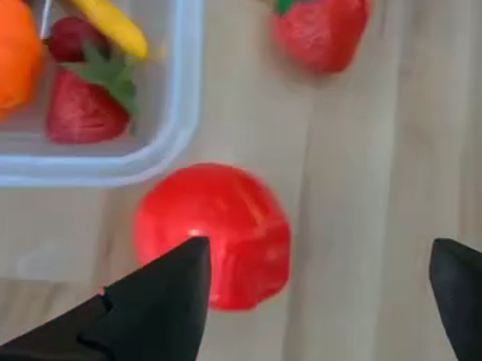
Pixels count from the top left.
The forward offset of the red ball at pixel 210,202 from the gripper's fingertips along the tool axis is 5 cm.
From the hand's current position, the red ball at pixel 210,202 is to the left.
